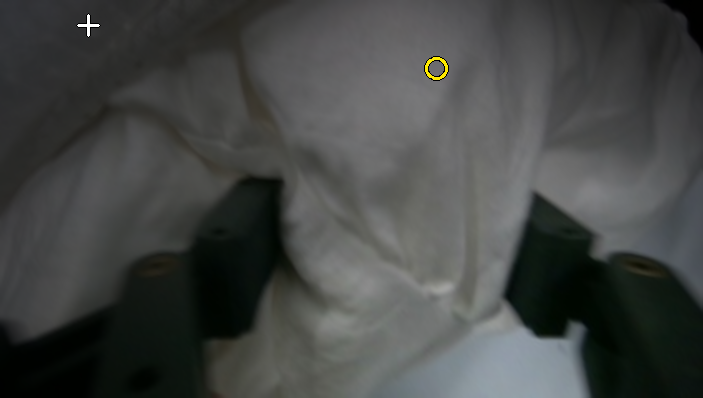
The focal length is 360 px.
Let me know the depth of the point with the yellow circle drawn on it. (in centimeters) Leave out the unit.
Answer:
7.6
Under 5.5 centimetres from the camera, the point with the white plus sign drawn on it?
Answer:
no
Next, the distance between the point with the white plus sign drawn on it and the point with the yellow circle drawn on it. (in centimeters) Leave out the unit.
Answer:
8.7
